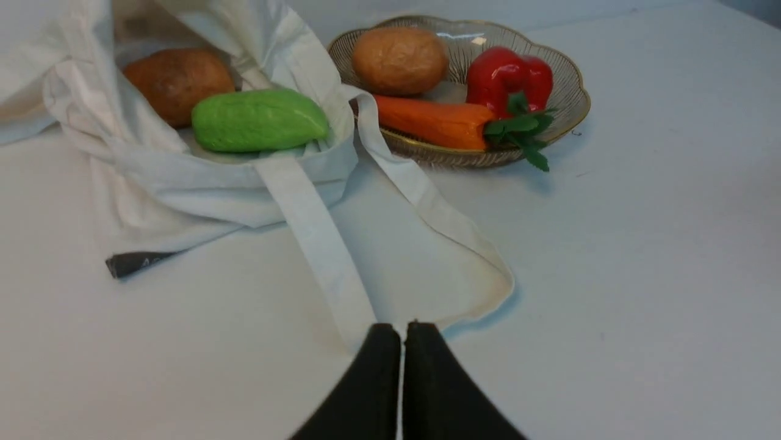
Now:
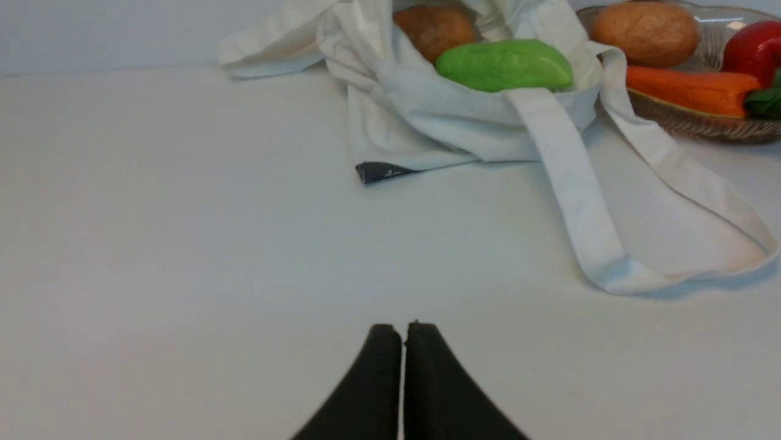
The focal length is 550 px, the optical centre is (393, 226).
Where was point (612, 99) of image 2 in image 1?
[371, 142]
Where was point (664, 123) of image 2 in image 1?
[422, 157]
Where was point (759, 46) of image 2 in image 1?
[492, 74]
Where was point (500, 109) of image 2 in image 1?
[254, 177]
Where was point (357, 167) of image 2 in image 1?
[108, 262]
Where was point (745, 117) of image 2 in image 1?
[485, 150]
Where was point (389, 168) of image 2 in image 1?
[145, 257]
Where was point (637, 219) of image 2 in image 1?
[401, 265]
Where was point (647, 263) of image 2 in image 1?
[410, 314]
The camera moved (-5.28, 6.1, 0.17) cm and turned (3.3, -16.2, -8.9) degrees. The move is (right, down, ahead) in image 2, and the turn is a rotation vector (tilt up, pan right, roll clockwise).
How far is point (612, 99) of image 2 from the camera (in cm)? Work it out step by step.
Match in image 1: (371, 142)
Lens distortion: small
Corrected for the turn = (371, 142) rotated by (-3.3, 16.2, 8.9) degrees = (540, 182)
Parallax in y = 182 − 99 = 83 px
Pixels from centre = 182 − 226 = -44 px
Depth = (focal length × move down − pixels from centre × move ahead) / parallax = (550 × 6.1 − (-44) × 0.17) / 83 = (3355 − (-7.48)) / 83 = 3362.48 / 83 = 40.5 cm
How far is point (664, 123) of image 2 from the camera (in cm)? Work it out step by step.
Match in image 1: (422, 157)
Lens distortion: small
Corrected for the turn = (422, 157) rotated by (-3.3, 16.2, 8.9) degrees = (592, 204)
Parallax in y = 204 − 123 = 81 px
Pixels from centre = 204 − 226 = -22 px
Depth = (focal length × move down − pixels from centre × move ahead) / parallax = (550 × 6.1 − (-22) × 0.17) / 81 = (3355 − (-3.74)) / 81 = 3358.74 / 81 = 41.5 cm
